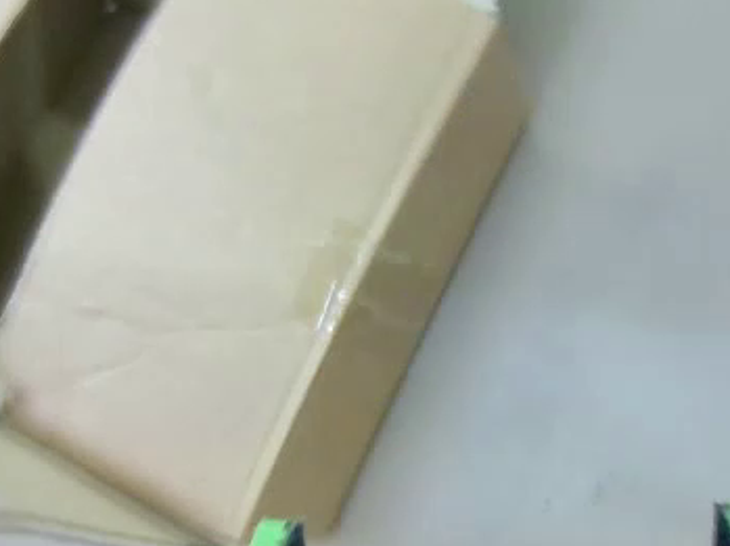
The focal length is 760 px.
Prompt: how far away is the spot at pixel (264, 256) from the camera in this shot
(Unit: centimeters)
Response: 28.7 centimeters from the camera.

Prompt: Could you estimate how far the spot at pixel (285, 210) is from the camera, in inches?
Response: Approximately 11.4 inches.

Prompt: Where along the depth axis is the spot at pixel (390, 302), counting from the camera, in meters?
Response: I'd say 0.327 meters.

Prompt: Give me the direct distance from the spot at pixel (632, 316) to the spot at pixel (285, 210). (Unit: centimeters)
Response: Best guess: 17.5 centimeters.

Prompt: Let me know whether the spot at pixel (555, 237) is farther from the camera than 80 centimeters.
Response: no

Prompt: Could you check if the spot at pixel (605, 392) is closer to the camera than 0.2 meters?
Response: no

